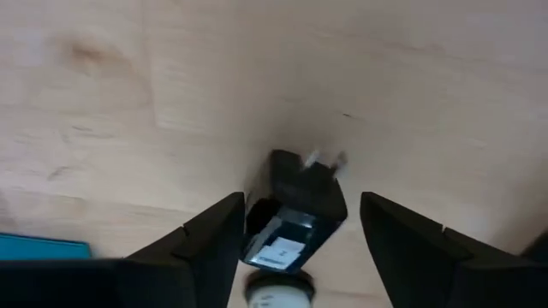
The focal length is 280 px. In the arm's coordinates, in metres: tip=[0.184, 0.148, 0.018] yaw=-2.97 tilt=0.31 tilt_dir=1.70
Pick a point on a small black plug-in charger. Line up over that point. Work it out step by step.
Small black plug-in charger: at (295, 210)
Where the gripper would land: (302, 202)
Offset right in the picture ≈ -0.004 m
Offset up in the picture ≈ 0.009 m (measured in the arm's xy plane; from this camera angle, the point appears below the landing spot)
Picture right, in the arm's axes = (cos(yaw), sin(yaw)) = (cos(-2.97), sin(-2.97)) = (-0.985, -0.171)
Picture up, in the arm's axes = (-sin(yaw), cos(yaw)) = (0.171, -0.985)
Move = offset right · picture right + offset up · picture up = -0.004 · (-0.985, -0.171) + 0.009 · (0.171, -0.985) = (0.005, -0.008) m
New position = tip + move = (0.184, 0.148) + (0.005, -0.008) = (0.189, 0.140) m
Distance to move = √(0.005² + (-0.008)²) = 0.009 m
Lined up before the move (within 0.02 m)? 0.009 < 0.02, so yes
